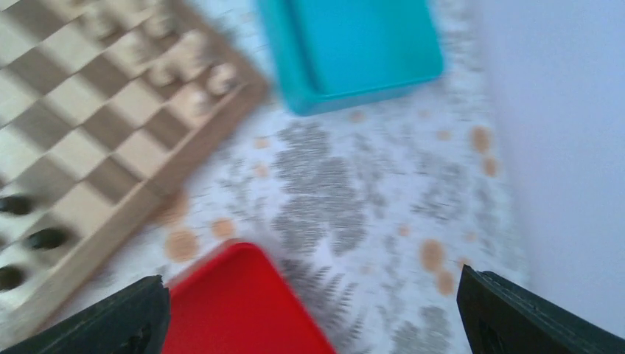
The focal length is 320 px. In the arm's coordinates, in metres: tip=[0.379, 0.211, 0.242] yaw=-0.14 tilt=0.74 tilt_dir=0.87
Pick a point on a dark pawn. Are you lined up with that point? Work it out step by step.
Dark pawn: pixel (46, 239)
Spot straight below the gripper: (227, 255)
Offset right in the image ≈ -0.125 m
Offset up in the image ≈ 0.014 m
Image right, in the arm's axes = (cos(yaw), sin(yaw)) = (cos(-0.14), sin(-0.14)) = (0.990, -0.140)
Image up, in the arm's axes = (-sin(yaw), cos(yaw)) = (0.140, 0.990)
Move = offset right * image right + offset up * image up = -0.125 * (0.990, -0.140) + 0.014 * (0.140, 0.990) = (-0.122, 0.031) m
Target = tip + move = (0.379, 0.211) + (-0.122, 0.031) = (0.257, 0.242) m
Length of the move = sqrt((-0.122)^2 + 0.031^2) = 0.126 m
Lined up (within 0.02 m)? 0.126 >= 0.02, so no
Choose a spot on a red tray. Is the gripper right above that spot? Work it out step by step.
Red tray: pixel (239, 315)
Spot straight below the gripper: (227, 255)
Offset right in the image ≈ 0.021 m
Offset up in the image ≈ -0.059 m
Image right, in the arm's axes = (cos(yaw), sin(yaw)) = (cos(-0.14), sin(-0.14)) = (0.990, -0.140)
Image up, in the arm's axes = (-sin(yaw), cos(yaw)) = (0.140, 0.990)
Move = offset right * image right + offset up * image up = 0.021 * (0.990, -0.140) + (-0.059) * (0.140, 0.990) = (0.013, -0.061) m
Target = tip + move = (0.379, 0.211) + (0.013, -0.061) = (0.392, 0.150) m
Length of the move = sqrt(0.013^2 + (-0.061)^2) = 0.062 m
Lined up (within 0.02 m)? 0.062 >= 0.02, so no
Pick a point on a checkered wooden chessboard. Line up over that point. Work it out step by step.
Checkered wooden chessboard: pixel (105, 138)
Spot straight below the gripper: (227, 255)
Offset right in the image ≈ -0.096 m
Offset up in the image ≈ 0.092 m
Image right, in the arm's axes = (cos(yaw), sin(yaw)) = (cos(-0.14), sin(-0.14)) = (0.990, -0.140)
Image up, in the arm's axes = (-sin(yaw), cos(yaw)) = (0.140, 0.990)
Move = offset right * image right + offset up * image up = -0.096 * (0.990, -0.140) + 0.092 * (0.140, 0.990) = (-0.082, 0.105) m
Target = tip + move = (0.379, 0.211) + (-0.082, 0.105) = (0.297, 0.316) m
Length of the move = sqrt((-0.082)^2 + 0.105^2) = 0.133 m
Lined up already (within 0.02 m)? 0.133 >= 0.02, so no
